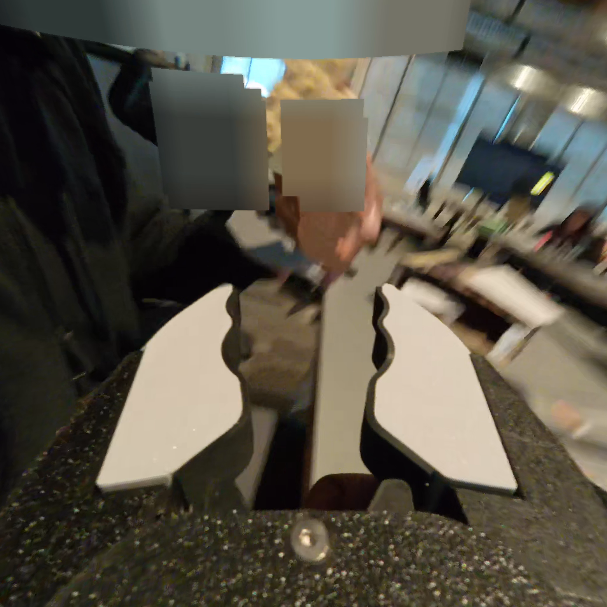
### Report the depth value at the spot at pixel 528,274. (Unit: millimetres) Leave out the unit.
3101

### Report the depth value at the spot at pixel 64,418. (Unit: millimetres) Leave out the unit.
193

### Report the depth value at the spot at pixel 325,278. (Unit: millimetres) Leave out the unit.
218

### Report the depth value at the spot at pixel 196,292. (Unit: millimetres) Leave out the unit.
316

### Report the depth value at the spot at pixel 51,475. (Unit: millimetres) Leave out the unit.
61

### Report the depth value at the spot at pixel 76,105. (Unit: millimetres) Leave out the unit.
222

